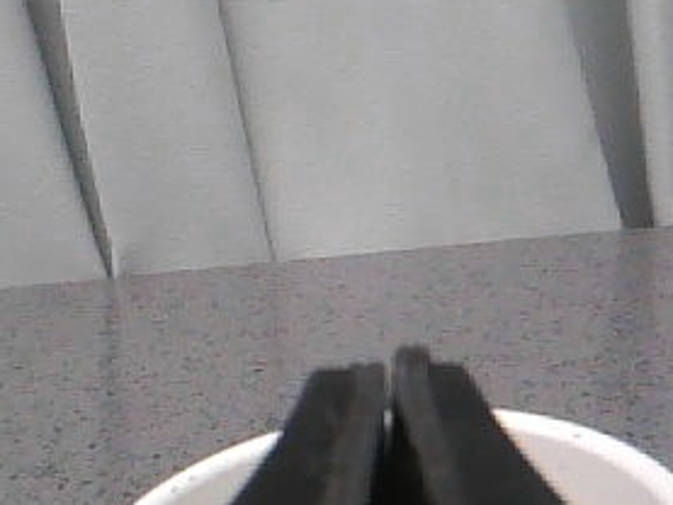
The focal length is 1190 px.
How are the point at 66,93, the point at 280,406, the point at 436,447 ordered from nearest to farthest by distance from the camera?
the point at 436,447
the point at 280,406
the point at 66,93

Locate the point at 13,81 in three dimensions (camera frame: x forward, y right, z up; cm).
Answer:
(62.6, -16.8, 9.0)

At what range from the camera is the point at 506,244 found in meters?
0.63

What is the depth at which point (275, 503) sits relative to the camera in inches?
3.55

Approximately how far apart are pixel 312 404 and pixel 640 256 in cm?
49.7

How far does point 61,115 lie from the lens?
64.7 centimetres

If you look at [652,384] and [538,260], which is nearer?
[652,384]

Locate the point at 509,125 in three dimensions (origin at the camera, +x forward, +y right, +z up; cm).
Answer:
(62.0, 9.1, 6.7)

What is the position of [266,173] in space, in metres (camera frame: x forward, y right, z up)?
(0.650, -0.038, 0.043)

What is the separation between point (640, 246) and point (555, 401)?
191 millimetres

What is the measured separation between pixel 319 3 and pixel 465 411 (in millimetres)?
537

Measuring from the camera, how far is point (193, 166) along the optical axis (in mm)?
634

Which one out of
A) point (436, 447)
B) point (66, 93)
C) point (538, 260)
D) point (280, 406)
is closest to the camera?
point (436, 447)

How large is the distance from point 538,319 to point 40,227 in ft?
0.94

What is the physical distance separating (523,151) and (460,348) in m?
0.16

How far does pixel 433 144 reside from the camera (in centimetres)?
62.8

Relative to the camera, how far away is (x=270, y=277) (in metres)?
0.62

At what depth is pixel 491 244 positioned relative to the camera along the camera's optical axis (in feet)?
2.08

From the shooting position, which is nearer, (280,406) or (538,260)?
(280,406)

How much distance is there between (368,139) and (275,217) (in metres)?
0.07

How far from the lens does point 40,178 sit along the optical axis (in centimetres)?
64.3

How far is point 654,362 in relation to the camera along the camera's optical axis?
0.46 metres
